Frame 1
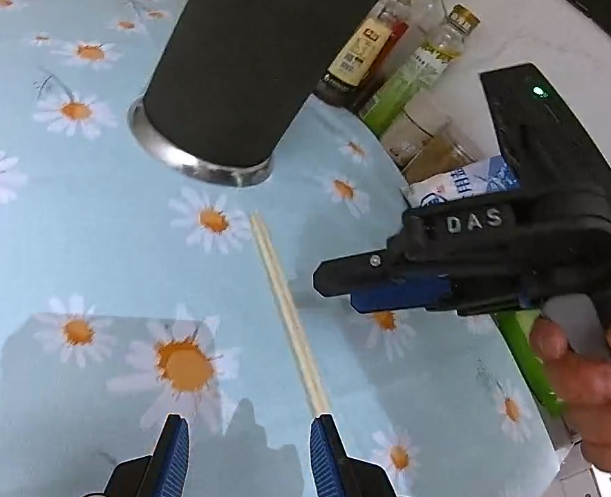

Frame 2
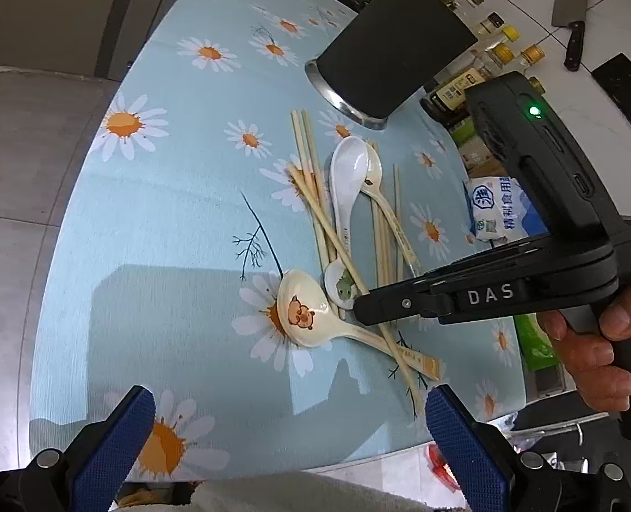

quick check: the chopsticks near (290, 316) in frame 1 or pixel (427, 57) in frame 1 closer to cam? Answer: The chopsticks near (290, 316) in frame 1
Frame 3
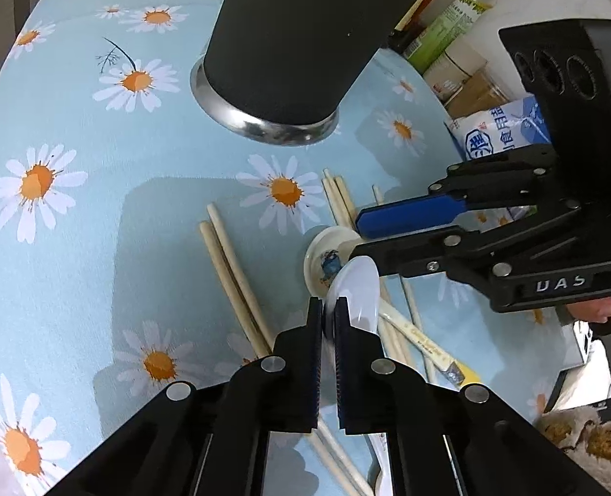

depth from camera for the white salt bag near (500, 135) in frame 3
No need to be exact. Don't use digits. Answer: Twenty-seven centimetres
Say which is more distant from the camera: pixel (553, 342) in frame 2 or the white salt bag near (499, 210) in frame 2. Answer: The white salt bag near (499, 210) in frame 2
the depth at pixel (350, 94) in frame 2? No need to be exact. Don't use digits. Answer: Thirty-three centimetres
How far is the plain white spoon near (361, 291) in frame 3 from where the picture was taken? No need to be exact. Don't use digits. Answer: Twelve centimetres
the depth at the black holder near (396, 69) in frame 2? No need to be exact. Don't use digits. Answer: Thirty centimetres
